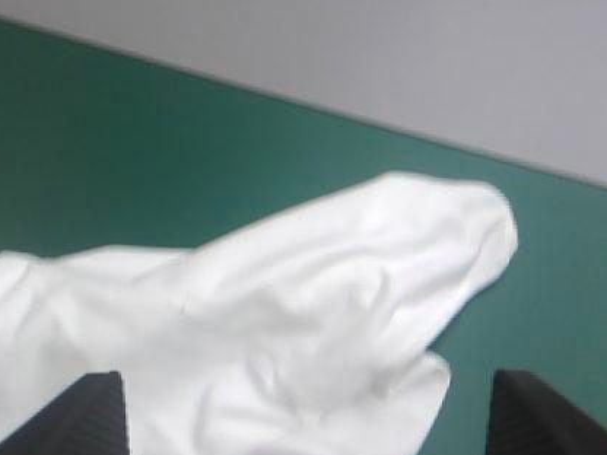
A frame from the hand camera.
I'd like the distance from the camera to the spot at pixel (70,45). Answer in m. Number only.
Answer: 0.553
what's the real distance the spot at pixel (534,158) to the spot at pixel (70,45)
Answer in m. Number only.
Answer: 0.355
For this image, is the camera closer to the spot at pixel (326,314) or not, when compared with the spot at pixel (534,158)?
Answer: yes
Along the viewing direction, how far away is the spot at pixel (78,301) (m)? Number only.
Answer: 0.420
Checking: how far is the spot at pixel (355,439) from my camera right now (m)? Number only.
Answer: 0.402
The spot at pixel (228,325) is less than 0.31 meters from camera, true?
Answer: no
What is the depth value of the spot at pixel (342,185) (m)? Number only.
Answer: 0.492
